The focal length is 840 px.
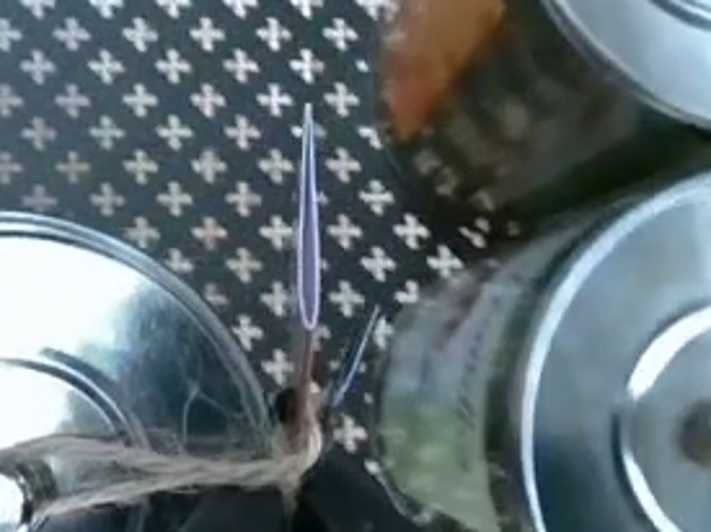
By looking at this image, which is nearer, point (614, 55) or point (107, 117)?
point (614, 55)

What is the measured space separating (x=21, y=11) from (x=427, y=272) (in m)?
0.113

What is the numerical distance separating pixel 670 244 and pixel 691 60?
2.5 cm

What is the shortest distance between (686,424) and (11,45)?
6.38 inches

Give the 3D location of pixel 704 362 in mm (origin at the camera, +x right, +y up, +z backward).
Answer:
(44, -13, -117)

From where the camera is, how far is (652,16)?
12.3 centimetres

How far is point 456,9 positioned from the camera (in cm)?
15.0

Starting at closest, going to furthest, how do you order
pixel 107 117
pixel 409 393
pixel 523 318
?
pixel 523 318, pixel 409 393, pixel 107 117

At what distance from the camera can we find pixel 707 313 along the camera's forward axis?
0.385 ft

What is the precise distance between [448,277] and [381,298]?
0.052 feet

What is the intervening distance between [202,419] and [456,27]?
0.081 metres

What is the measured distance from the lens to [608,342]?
0.378ft

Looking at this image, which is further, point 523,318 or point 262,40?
point 262,40

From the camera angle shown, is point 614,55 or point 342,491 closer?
point 342,491

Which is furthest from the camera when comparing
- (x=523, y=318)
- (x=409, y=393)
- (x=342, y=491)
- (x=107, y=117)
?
(x=107, y=117)

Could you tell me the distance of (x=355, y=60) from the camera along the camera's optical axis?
0.207m

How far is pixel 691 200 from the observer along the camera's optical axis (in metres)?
0.119

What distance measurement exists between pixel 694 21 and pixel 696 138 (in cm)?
1.5

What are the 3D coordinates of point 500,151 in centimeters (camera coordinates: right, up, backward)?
(2.6, 2.1, -16.4)

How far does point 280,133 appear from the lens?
0.201 m

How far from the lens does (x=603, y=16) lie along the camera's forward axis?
0.122 meters

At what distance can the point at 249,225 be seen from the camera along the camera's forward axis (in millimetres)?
196

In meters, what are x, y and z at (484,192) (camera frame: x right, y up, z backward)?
(0.026, 0.015, -0.184)
